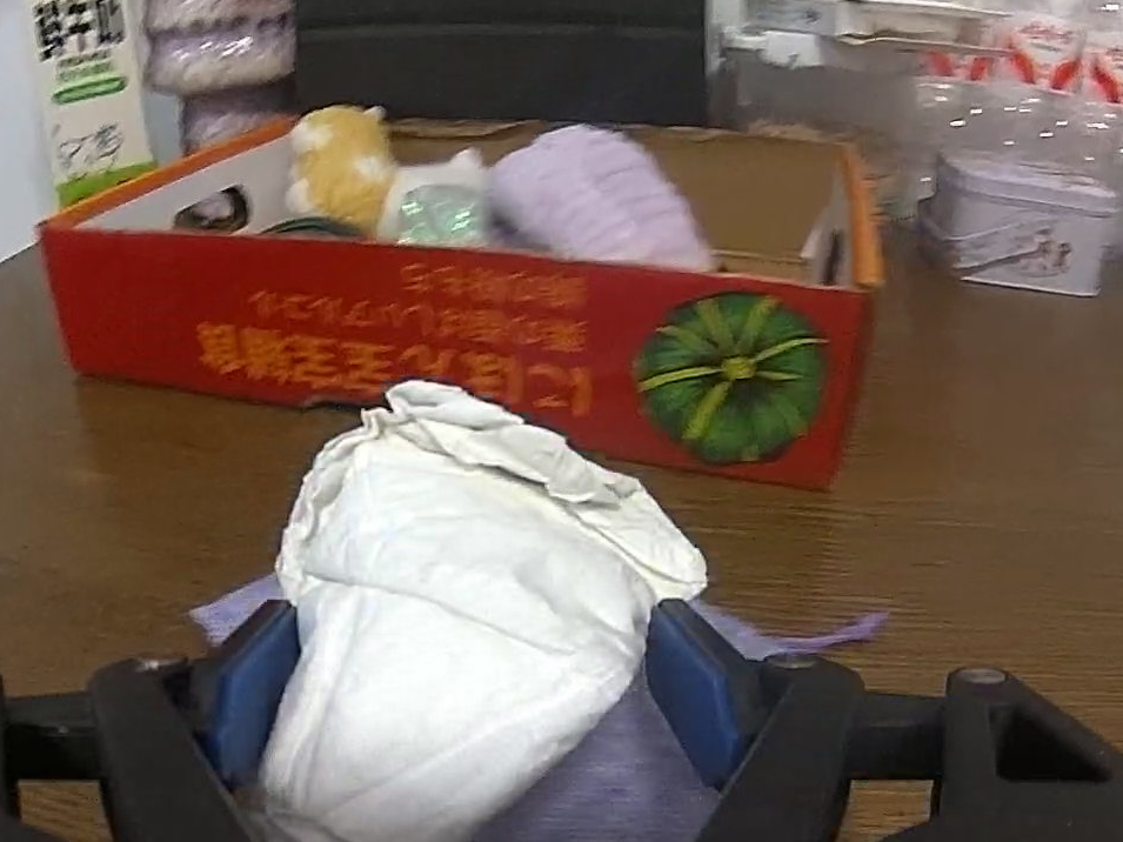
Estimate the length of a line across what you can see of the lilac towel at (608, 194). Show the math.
Physical span ≈ 6.9 cm
Edges: (489, 184), (687, 202)
Span in pixels = √((687 - 489)² + (202 - 184)²) = 199 px
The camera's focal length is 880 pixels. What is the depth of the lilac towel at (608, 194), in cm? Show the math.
Depth = focal length × physical span / span in pixels = 880 × 6.9 / 199 = 30.5 cm
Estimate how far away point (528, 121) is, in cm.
48.0
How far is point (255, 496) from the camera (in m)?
0.277
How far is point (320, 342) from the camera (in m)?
0.303
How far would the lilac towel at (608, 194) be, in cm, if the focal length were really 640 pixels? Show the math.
Depth = focal length × physical span / span in pixels = 640 × 6.9 / 199 = 22.2 cm
